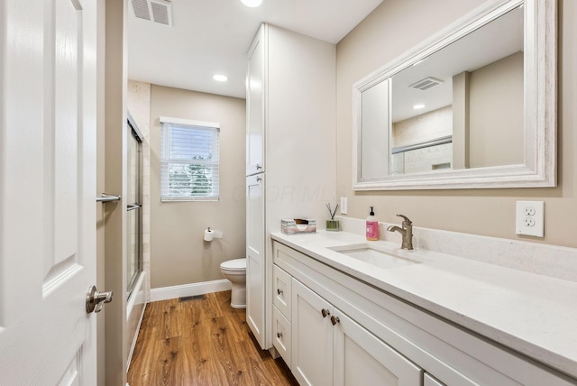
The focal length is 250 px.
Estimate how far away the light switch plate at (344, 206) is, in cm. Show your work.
Endpoints: (343, 196), (343, 214)
Actual span ≈ 14.1 cm
Span in the image = 214 − 196 = 18 px
Depth = focal length × actual span / span in the image = 250 × 14.1 / 18 = 195.8 cm
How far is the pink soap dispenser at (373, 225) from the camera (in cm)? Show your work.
Endpoints: (372, 205), (372, 240)
Actual span ≈ 21.8 cm
Span in the image = 240 − 205 = 35 px
Depth = focal length × actual span / span in the image = 250 × 21.8 / 35 = 155.7 cm
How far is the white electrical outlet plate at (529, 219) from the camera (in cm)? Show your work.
Endpoints: (529, 200), (529, 236)
Actual span ≈ 13.2 cm
Span in the image = 236 − 200 = 36 px
Depth = focal length × actual span / span in the image = 250 × 13.2 / 36 = 91.7 cm
